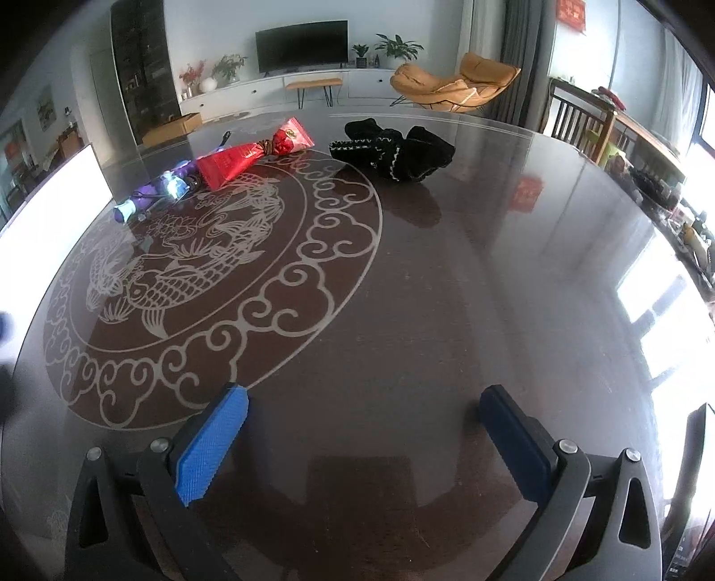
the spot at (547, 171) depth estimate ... 272mm
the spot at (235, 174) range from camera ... 230mm
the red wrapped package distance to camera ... 230mm
